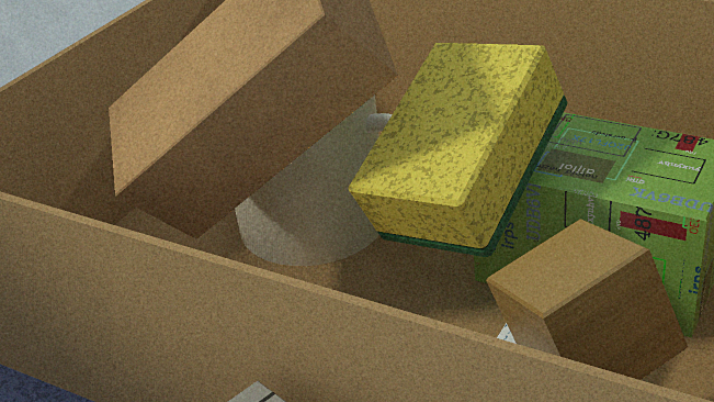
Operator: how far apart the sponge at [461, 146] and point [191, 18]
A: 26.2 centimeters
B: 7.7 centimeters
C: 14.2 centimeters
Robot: A: 26.2 centimeters
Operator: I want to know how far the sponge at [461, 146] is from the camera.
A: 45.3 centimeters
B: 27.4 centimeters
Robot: A: 45.3 centimeters
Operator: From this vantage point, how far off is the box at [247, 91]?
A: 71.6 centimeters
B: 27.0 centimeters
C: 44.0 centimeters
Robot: C: 44.0 centimeters
